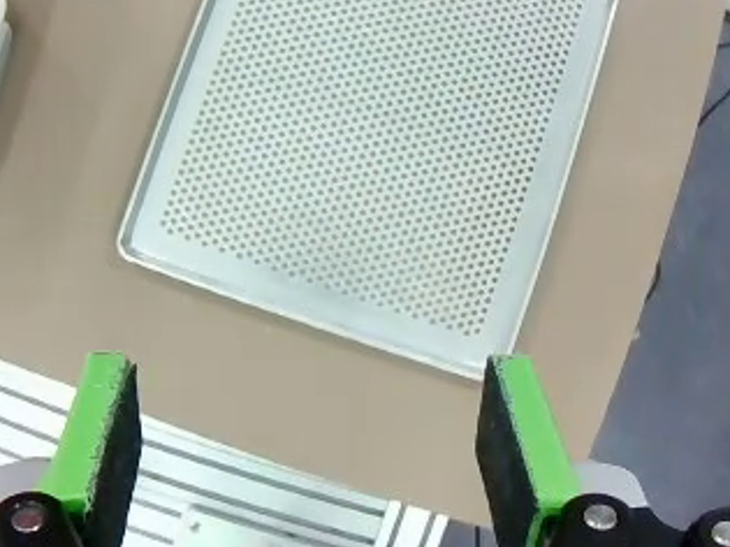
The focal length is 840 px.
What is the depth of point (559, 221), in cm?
62.7
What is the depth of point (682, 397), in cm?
150.1
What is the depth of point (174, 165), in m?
0.628
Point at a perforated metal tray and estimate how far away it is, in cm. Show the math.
Pixel: (392, 68)
Edge pixels: (200, 15), (577, 145)
Size in pixels = sqrt((577 - 200)^2 + (145 - 15)^2) = 399 px
True size: about 30.9 cm
Distance from the camera = focal length * true size / size in pixels = 840 * 30.9 / 399 = 65.1 cm
